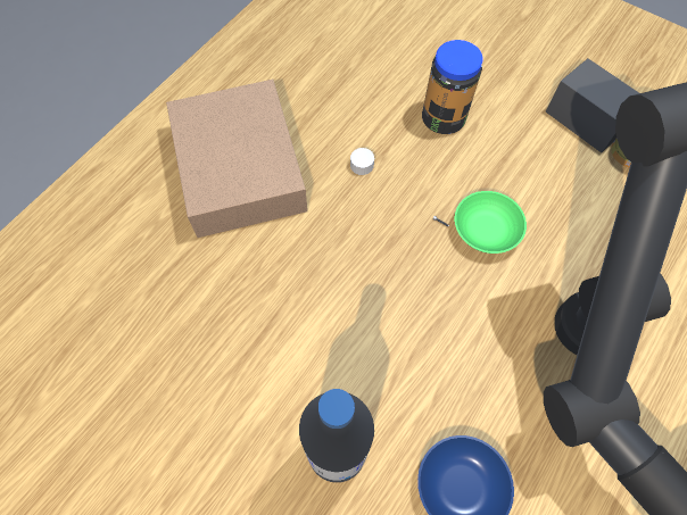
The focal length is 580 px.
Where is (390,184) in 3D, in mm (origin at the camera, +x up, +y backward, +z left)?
(116, -920, -75)

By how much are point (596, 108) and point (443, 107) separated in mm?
234

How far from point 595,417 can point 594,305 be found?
12.1cm

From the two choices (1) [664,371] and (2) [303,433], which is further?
(1) [664,371]

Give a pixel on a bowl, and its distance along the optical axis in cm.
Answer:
(490, 222), 88.8 cm

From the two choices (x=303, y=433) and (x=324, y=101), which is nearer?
(x=303, y=433)

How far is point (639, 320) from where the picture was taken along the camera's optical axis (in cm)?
60.1

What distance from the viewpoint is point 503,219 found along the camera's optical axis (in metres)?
0.89

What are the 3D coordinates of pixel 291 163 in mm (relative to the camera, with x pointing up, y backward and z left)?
(141, -856, 77)

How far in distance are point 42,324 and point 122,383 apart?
0.15 meters

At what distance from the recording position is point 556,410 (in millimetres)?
659

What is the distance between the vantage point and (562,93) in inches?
36.61

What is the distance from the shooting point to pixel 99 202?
0.90 metres

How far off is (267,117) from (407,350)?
1.355 ft

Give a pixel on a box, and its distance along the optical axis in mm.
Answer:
(589,104), 902 mm

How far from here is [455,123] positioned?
933 millimetres

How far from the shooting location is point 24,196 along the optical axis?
5.622 ft

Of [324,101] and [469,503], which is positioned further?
[324,101]

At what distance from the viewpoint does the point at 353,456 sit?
1.819 feet
